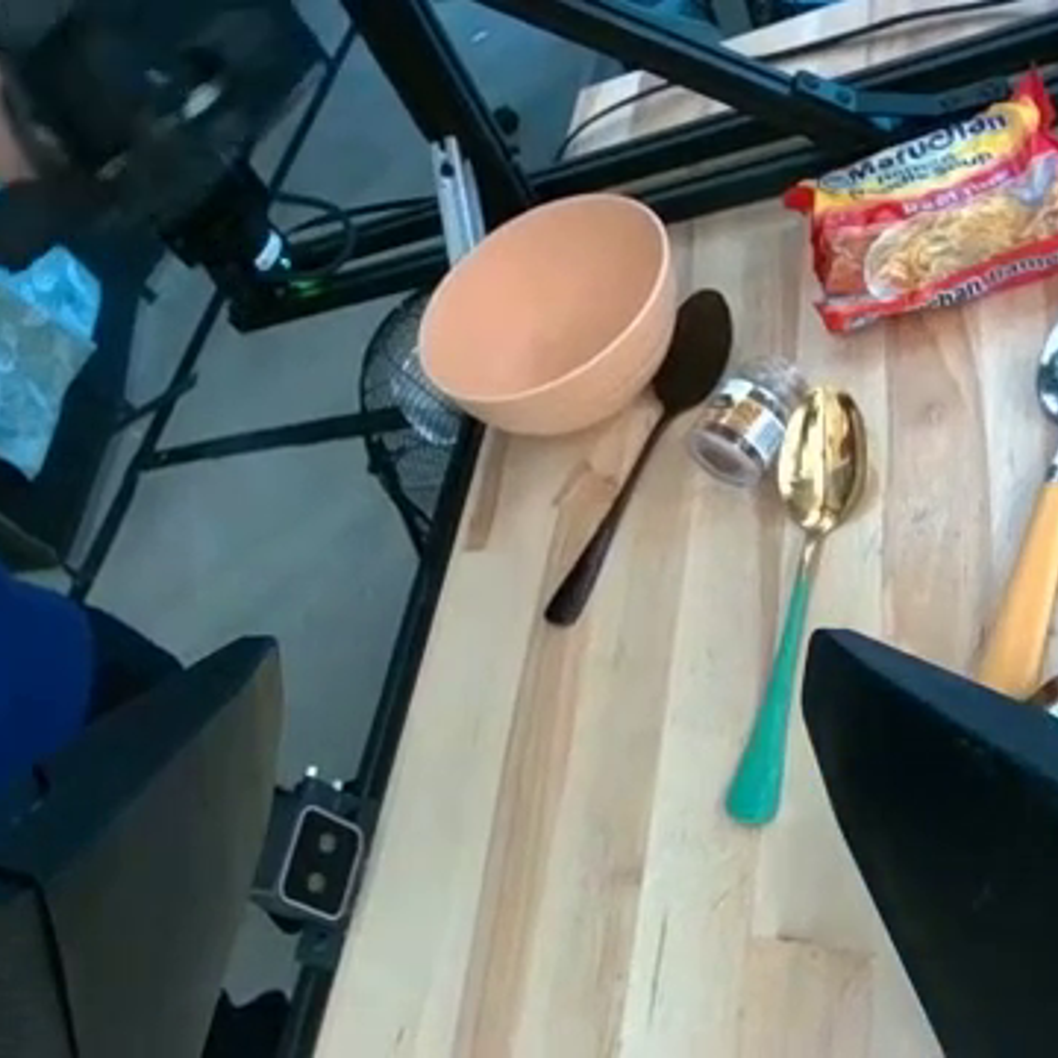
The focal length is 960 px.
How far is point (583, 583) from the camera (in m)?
0.486
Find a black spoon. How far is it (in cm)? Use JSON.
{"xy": [692, 371], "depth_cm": 51.8}
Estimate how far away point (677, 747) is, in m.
0.415
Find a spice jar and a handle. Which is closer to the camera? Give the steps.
Spice jar: pixel (736, 436), depth ~ 44.6 cm
Handle: pixel (1018, 636), depth ~ 36.2 cm
Compare the depths: 36.2 < 44.6
Closer to the camera: handle
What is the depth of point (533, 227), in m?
0.557
